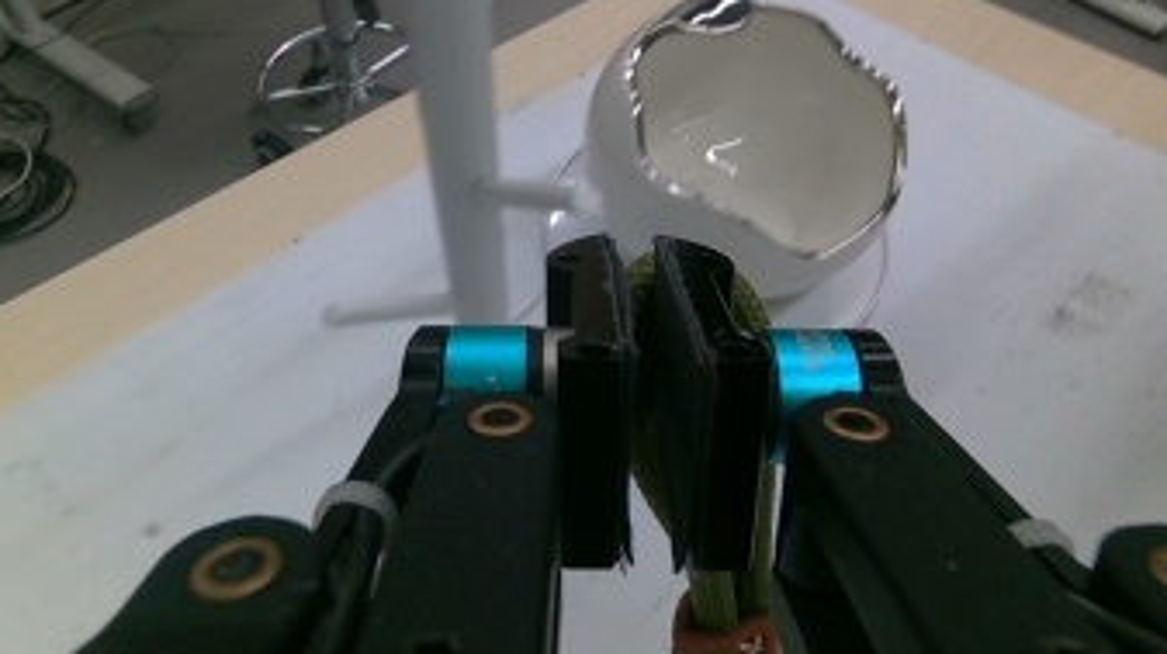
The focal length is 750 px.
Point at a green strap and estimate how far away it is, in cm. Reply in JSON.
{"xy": [725, 586], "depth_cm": 9.0}
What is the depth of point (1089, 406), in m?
0.32
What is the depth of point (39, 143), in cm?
139.1
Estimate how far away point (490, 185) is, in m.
0.20
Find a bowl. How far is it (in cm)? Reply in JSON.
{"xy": [770, 140], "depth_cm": 35.9}
